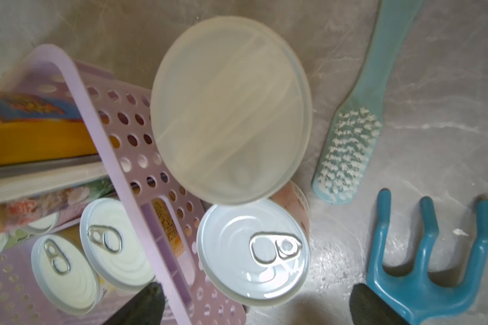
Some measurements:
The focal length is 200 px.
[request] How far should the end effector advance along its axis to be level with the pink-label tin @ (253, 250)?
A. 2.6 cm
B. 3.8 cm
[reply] B
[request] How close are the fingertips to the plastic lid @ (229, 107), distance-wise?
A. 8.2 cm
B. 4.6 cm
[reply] A
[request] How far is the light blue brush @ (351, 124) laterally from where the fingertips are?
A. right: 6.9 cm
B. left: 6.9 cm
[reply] A
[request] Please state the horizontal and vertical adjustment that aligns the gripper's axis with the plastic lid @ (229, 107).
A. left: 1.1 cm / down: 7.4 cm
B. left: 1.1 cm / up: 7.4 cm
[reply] B
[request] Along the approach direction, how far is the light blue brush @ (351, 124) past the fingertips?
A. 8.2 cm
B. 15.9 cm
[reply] A
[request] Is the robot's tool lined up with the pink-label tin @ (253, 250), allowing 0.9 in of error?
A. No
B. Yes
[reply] B
